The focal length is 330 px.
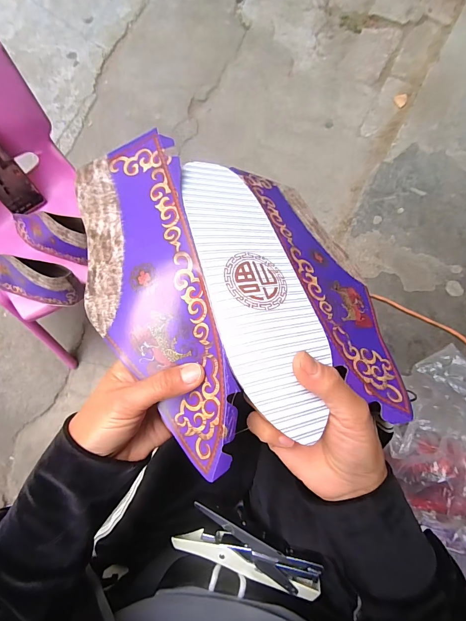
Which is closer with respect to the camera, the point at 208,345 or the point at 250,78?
the point at 208,345

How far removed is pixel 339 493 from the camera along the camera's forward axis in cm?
22.9

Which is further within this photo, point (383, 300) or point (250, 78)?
point (250, 78)

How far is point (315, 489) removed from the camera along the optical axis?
0.236m

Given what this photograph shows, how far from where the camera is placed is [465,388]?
53.8 cm

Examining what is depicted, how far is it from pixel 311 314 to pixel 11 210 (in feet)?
2.295

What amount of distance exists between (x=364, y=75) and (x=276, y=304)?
3.384 feet

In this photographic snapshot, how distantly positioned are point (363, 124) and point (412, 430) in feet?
2.658

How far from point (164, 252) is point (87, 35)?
111.1 centimetres

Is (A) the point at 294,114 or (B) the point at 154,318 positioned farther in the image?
(A) the point at 294,114

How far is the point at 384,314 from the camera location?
841mm

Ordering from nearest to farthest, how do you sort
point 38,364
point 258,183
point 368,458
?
point 368,458, point 258,183, point 38,364

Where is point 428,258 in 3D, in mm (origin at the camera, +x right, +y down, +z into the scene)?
(484, -116, 880)

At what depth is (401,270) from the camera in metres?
0.875

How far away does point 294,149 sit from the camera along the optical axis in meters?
0.978

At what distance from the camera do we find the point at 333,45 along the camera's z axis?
104.0cm

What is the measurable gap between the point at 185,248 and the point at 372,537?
10.27 inches

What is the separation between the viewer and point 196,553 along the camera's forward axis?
337 millimetres

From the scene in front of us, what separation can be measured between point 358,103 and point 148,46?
1.975 ft

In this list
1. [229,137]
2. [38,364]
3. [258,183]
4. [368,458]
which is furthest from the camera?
[229,137]

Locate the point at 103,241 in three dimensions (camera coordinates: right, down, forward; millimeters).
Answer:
(-104, -52, 270)

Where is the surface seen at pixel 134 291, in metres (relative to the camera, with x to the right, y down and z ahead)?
(-0.075, -0.011, 0.250)

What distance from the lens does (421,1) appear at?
1054 millimetres
